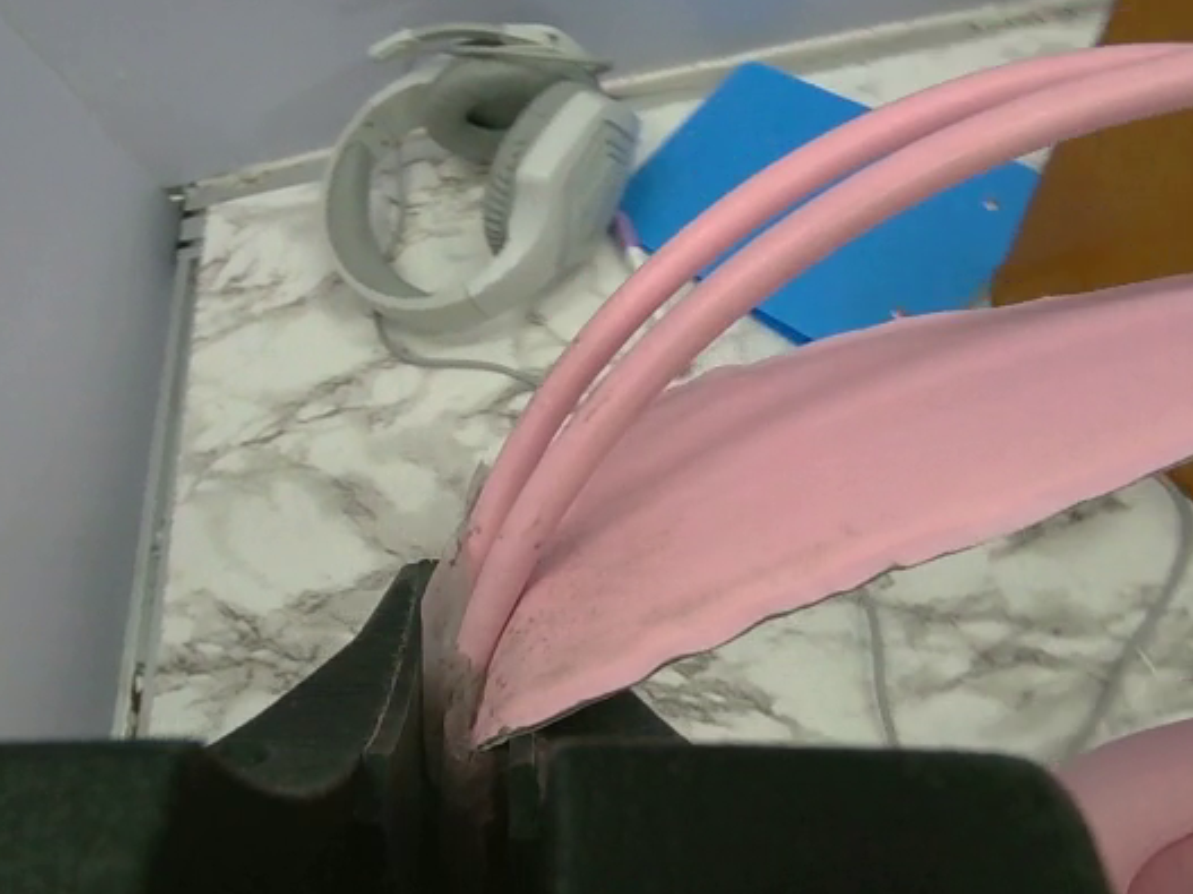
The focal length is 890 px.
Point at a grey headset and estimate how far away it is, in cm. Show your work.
Position in the image: (512, 102)
Edge pixels: (420, 329), (532, 25)
Apparent span = sqrt((532 - 420)^2 + (329 - 25)^2) = 324 px
True span: about 19.7 cm
Depth = focal length * true span / apparent span = 890 * 19.7 / 324 = 54.1 cm
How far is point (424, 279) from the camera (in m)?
0.603
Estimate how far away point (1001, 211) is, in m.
0.500
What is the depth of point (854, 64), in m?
0.594
